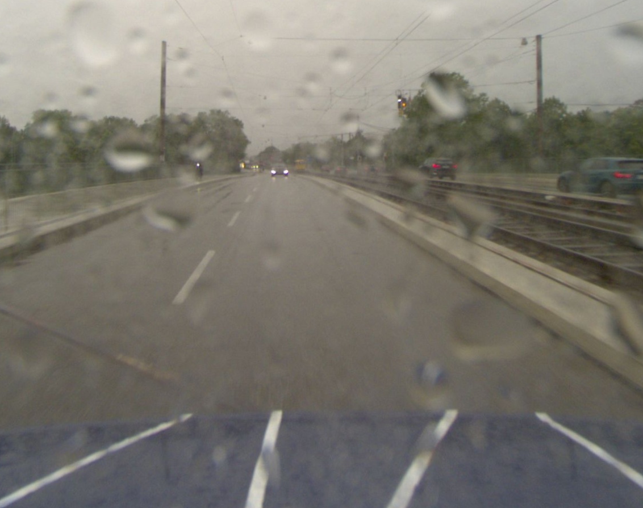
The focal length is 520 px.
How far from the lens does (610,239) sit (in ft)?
30.8

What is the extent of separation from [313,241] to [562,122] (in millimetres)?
80130

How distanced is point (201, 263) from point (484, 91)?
7346cm

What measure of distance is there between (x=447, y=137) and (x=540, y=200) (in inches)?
2135

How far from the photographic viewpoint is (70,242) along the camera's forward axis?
10.4 m

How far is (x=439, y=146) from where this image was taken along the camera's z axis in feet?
232

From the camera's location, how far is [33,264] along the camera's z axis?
8.12 m

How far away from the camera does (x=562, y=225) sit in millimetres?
10874

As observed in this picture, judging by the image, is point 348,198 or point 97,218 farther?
point 348,198

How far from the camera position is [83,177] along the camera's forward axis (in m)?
22.8

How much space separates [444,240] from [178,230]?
6.04 meters

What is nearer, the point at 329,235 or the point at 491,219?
the point at 329,235

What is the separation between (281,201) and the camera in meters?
17.2

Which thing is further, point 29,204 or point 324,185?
point 324,185

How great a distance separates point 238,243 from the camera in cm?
983

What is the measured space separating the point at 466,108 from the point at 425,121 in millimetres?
5869

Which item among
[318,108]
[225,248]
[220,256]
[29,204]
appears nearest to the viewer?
[220,256]

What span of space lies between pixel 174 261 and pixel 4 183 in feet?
38.1

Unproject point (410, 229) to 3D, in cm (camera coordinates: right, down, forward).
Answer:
(160, -49, 969)

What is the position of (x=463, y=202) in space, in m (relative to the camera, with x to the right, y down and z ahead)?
(3.84, -1.46, 14.58)

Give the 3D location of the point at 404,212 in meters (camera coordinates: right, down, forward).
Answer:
(1.87, -1.00, 12.18)

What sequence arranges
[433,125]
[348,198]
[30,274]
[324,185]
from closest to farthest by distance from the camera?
[30,274] → [348,198] → [324,185] → [433,125]

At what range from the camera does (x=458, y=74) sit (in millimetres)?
70362
